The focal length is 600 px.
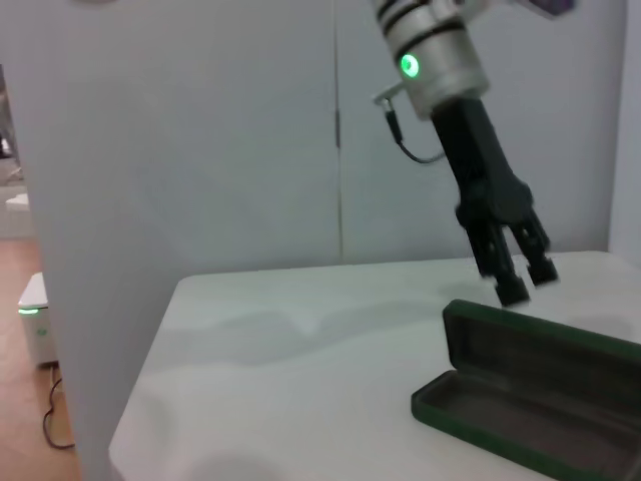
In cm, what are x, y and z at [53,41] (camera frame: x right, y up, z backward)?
(-31.3, 22.9, -70.0)

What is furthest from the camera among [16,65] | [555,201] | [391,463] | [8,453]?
[8,453]

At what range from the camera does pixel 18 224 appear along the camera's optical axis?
2880 millimetres

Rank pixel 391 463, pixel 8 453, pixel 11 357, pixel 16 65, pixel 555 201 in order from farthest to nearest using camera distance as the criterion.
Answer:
pixel 11 357, pixel 8 453, pixel 555 201, pixel 16 65, pixel 391 463

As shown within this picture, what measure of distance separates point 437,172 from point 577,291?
0.766 feet

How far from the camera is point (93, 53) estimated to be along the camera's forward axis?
2.332 ft

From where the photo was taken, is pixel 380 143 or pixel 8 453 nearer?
pixel 380 143

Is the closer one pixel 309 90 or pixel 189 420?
pixel 189 420

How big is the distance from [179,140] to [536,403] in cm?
51.2

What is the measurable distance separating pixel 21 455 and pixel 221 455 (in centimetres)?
128.0

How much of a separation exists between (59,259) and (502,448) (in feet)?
1.952

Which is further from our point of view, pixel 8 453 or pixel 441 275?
pixel 8 453

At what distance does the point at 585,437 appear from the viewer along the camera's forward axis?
0.440m

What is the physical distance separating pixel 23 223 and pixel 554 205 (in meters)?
2.666

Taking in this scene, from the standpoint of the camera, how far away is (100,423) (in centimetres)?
86.3

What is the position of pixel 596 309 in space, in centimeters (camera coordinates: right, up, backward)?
(30.6, -7.6, -69.7)

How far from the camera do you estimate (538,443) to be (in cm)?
43.6

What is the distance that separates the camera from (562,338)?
457mm

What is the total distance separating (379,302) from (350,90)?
27.0 centimetres

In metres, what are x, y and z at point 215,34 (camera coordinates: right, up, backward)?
(-0.132, 0.246, -0.724)

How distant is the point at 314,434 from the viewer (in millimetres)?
467

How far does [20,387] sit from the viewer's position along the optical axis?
177.2 cm

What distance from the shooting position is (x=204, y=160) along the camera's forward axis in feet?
2.534
